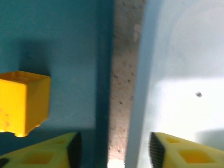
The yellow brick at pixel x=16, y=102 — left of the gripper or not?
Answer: Yep
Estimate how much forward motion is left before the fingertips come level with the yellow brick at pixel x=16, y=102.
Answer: 2.7 centimetres.
